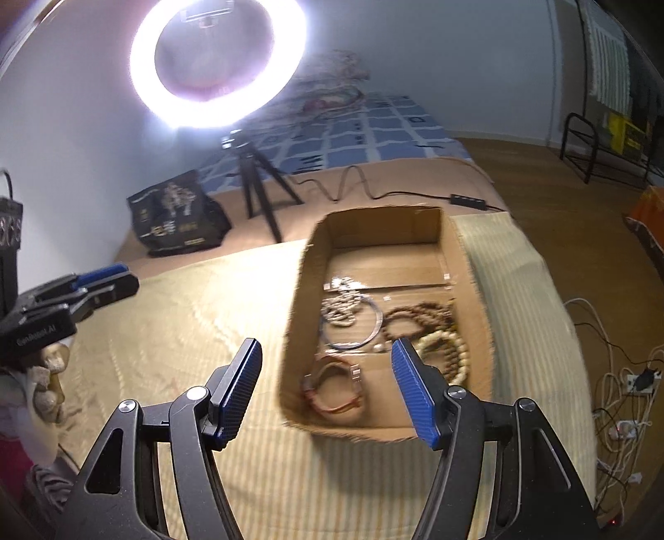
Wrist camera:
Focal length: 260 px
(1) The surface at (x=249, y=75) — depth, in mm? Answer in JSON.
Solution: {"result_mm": 269}
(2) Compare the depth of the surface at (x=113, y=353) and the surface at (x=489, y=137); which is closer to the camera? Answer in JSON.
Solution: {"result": "surface at (x=113, y=353)"}
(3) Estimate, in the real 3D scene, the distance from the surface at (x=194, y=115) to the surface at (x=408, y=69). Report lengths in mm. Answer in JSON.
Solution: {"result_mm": 1435}
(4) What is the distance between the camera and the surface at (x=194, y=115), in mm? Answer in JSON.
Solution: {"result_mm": 294}
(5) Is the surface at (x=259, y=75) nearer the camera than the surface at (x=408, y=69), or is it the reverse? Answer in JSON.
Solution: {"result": "surface at (x=259, y=75)"}
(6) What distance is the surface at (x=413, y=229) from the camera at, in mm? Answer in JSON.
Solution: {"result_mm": 328}
